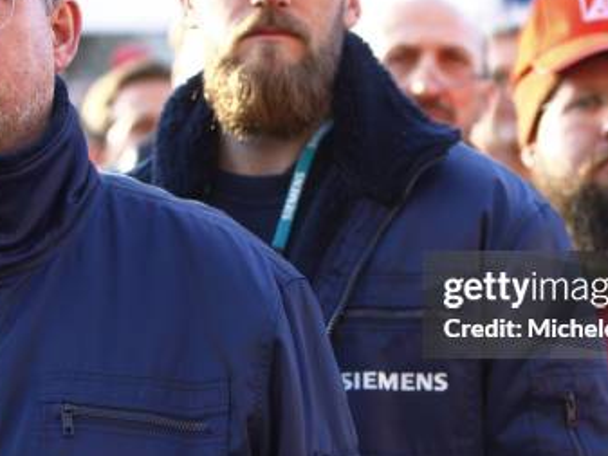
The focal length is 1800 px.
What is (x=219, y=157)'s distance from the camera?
387 centimetres

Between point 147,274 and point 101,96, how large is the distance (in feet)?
15.4

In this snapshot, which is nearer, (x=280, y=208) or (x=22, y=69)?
(x=22, y=69)

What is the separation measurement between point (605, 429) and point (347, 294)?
545mm

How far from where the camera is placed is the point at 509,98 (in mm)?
6179

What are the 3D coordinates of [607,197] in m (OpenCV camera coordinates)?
(0.73, -0.07, 4.31)

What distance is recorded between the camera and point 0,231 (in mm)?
2752

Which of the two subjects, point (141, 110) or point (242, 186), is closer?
point (242, 186)

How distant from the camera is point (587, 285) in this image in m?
3.73

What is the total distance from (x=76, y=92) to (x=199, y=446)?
8969 millimetres

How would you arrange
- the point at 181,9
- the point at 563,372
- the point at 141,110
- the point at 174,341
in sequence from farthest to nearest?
the point at 141,110 > the point at 181,9 > the point at 563,372 > the point at 174,341

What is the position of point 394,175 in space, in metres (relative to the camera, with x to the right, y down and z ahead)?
(0.18, -0.10, 3.52)

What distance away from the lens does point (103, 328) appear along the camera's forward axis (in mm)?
2750

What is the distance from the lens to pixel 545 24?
463 centimetres

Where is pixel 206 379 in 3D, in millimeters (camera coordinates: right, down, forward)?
(-147, 229, 2733)

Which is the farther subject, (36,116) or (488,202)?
(488,202)

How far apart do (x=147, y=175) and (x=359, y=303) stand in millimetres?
753

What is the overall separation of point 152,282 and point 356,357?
2.26 feet

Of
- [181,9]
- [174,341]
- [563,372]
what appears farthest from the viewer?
[181,9]

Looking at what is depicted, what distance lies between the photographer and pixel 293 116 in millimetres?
3703

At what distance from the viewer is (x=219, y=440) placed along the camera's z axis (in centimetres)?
270

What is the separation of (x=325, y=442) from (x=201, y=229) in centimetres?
39

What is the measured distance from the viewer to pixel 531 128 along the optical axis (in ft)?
15.0
